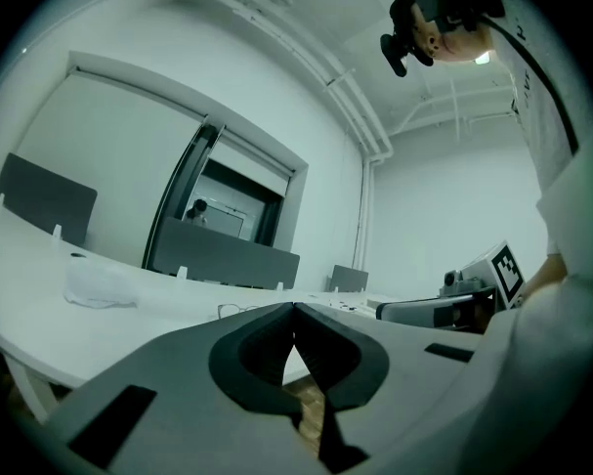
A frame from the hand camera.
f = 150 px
far object the point at x=377, y=195 vs the point at x=333, y=285: The point at x=377, y=195
depth reading for the point at x=250, y=123: 2.9 feet
distance camera to the point at x=379, y=324: 0.2 feet
the point at x=401, y=257/the point at x=350, y=144 farther from lens: The point at x=350, y=144
viewer distance to the point at x=363, y=123: 5.2 feet
distance from the point at x=333, y=285 to the point at x=350, y=144: 6.6 feet
